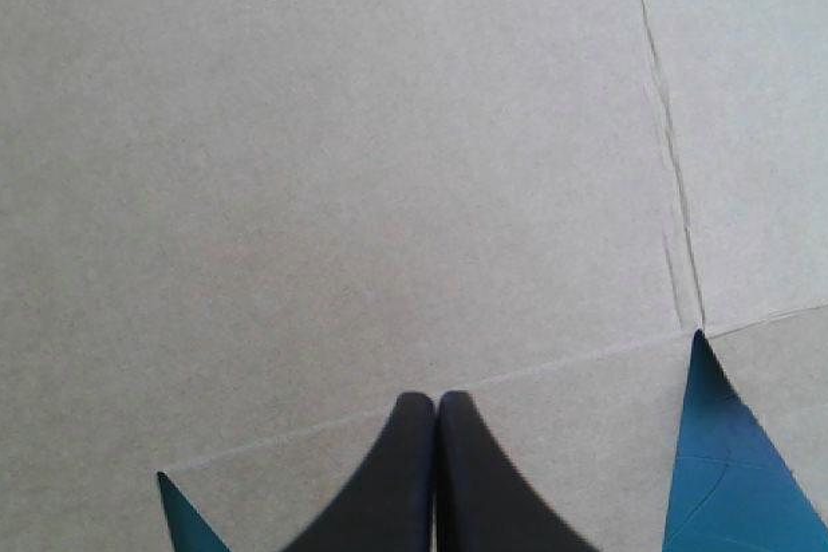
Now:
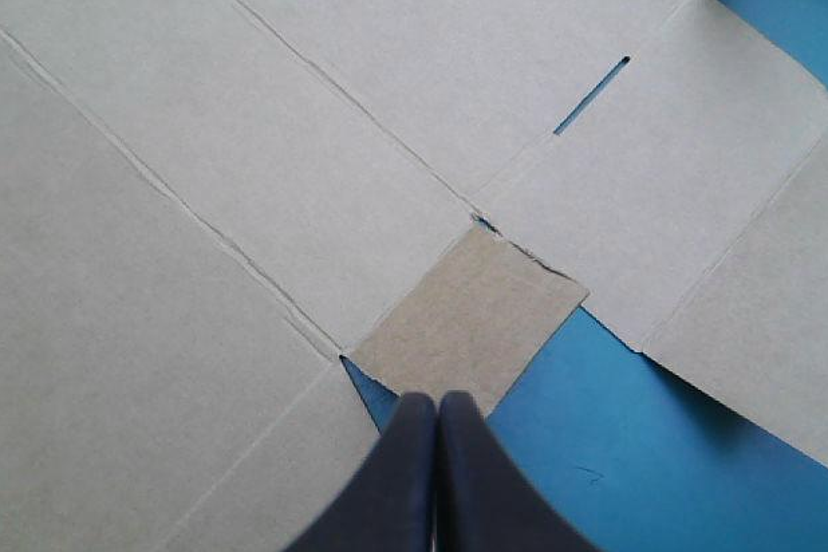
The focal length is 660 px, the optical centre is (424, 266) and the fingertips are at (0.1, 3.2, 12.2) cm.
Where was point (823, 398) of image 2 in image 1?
out of view
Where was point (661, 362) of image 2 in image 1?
out of view
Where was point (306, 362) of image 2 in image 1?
[653, 311]
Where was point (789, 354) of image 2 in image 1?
out of view
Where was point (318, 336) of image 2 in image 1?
[687, 288]
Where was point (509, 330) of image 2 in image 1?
out of view
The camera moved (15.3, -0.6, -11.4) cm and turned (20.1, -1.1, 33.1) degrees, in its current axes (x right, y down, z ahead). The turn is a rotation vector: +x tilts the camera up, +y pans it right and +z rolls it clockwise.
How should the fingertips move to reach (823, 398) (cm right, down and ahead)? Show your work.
Same point in image 1: out of view, so can't triangulate
Depth by eye ≈ 28.0 cm
Right of the camera ≈ 16.7 cm
Down from the camera ≈ 5.6 cm
Offset = (right, down, depth) - fingertips = (16.7, 5.6, 28.0) - (0.1, 3.2, 12.2) = (16.6, 2.4, 15.8) cm
Would closing now pinch that exact spot? no
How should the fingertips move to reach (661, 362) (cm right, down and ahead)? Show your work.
Same point in image 1: out of view, so can't triangulate
Depth by eye ≈ 32.1 cm
Right of the camera = (x - centre x) · depth / focal length = (661 - 424) · 32.1 / 660 = 11.5 cm
Down from the camera = (y - centre y) · depth / focal length = (362 - 266) · 32.1 / 660 = 4.7 cm
Offset = (right, down, depth) - fingertips = (11.5, 4.7, 32.1) - (0.1, 3.2, 12.2) = (11.4, 1.5, 19.9) cm
Would closing now pinch that exact spot? no
